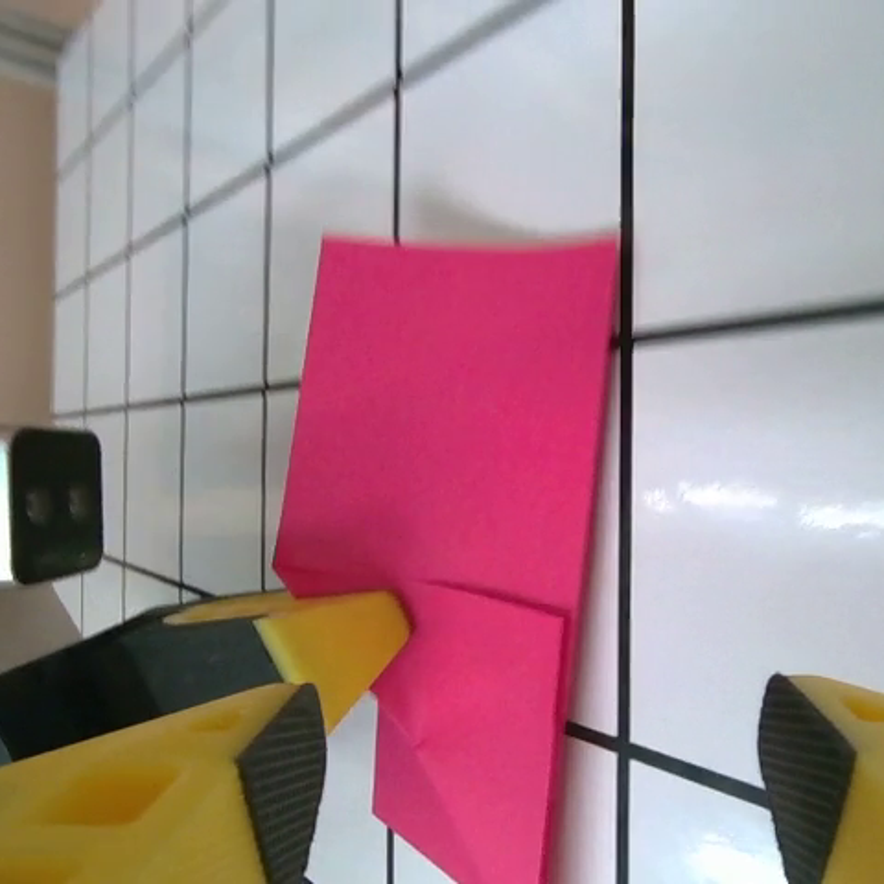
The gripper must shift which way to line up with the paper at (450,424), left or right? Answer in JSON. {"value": "left"}
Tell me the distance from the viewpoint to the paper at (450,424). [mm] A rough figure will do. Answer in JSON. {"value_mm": 211}
